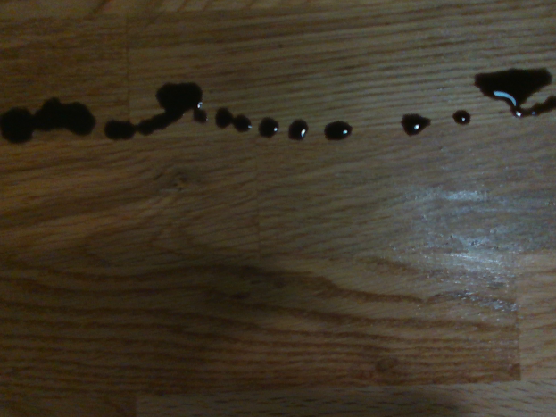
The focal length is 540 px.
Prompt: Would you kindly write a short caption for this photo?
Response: A trail of dark, glossy liquid drops and blotches runs across a wooden surface.

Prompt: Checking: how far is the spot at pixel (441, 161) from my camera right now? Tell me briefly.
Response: 8.7 in or so.

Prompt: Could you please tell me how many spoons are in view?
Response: None

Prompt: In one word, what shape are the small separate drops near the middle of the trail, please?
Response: Round

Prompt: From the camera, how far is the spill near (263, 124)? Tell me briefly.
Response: Roughly 8.8 in from the viewpoint.

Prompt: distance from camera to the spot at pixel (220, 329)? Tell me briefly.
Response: The depth is 8.7 in.

